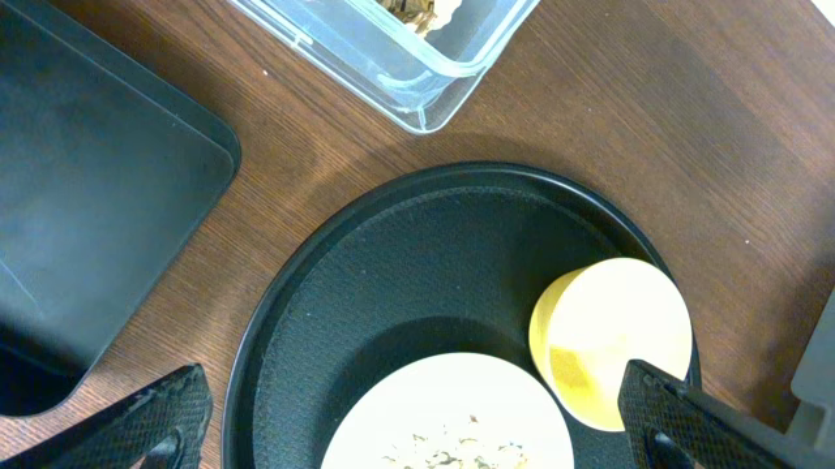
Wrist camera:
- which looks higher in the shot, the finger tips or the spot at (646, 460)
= The finger tips.
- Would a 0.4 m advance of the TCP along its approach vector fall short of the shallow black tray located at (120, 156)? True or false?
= False.
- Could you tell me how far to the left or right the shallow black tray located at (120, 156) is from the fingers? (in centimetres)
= left: 18.4
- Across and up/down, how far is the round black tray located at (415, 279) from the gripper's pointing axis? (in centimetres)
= left: 0.2, down: 9.1
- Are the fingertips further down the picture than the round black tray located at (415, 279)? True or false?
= True.
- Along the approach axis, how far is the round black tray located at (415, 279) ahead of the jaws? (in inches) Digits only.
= 7.5
